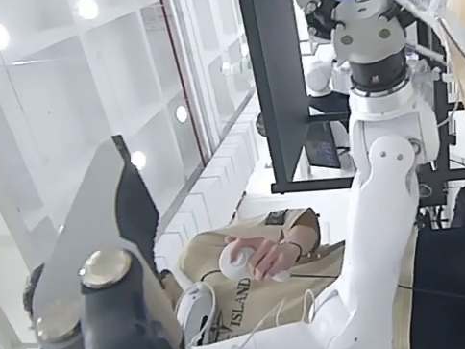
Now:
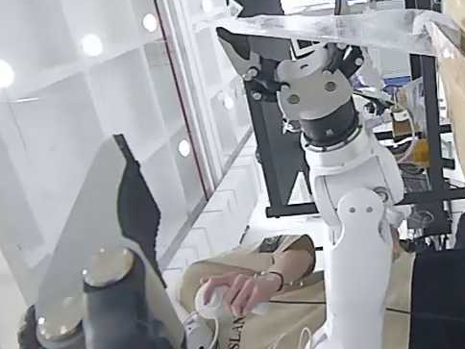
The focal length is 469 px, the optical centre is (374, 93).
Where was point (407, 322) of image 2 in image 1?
[410, 297]
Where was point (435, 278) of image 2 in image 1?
[437, 255]
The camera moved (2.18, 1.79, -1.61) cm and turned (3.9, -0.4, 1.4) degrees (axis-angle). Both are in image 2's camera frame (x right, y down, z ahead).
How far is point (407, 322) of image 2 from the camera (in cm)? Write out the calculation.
Match in image 1: (410, 297)
Lens distortion: small
Without the rotation = (410, 297) rotated by (-3.9, 0.4, -1.4) degrees = (420, 335)
Parallax in x = 420 - 407 = 13 px
Pixels from centre = 420 - 374 = 46 px
Depth = (focal length * move right - pixels from centre * move ahead) / parallax = (469 * 2.18 - 46 * (-1.61)) / 13 = (1022.42 - (-74.06)) / 13 = 1096.48 / 13 = 84.3 cm
